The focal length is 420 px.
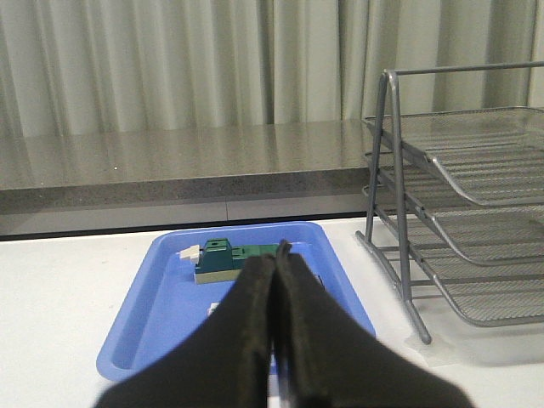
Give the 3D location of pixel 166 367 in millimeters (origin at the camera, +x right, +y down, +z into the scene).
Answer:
(-17, 29, 67)

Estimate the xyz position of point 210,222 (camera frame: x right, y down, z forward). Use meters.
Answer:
(-0.118, 0.071, 0.790)

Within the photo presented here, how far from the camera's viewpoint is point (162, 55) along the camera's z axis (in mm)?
1261

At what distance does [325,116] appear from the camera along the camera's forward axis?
1.329 metres

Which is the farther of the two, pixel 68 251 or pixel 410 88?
pixel 410 88

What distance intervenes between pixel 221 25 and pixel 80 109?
510 mm

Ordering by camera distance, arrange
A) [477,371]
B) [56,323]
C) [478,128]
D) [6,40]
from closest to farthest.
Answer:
[477,371] < [56,323] < [478,128] < [6,40]

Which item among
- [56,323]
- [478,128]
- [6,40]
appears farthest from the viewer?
[6,40]

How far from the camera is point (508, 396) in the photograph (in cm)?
35.2

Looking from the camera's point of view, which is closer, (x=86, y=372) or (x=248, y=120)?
(x=86, y=372)

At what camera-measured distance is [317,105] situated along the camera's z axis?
1320 mm

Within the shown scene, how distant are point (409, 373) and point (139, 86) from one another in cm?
137.8

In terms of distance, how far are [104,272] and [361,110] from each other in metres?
0.974

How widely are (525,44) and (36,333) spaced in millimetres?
1435

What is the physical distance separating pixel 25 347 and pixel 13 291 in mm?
152

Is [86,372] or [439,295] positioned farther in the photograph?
[439,295]

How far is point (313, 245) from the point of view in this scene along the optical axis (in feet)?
2.073

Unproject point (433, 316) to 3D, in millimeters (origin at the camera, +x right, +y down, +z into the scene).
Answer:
(180, 148, 472)

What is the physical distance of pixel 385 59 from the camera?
130.8cm

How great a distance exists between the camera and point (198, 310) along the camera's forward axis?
50.2 cm

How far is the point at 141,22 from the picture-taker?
1.269 metres

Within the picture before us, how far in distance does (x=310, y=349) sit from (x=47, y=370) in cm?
45.7

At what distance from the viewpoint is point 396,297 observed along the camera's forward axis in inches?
20.21
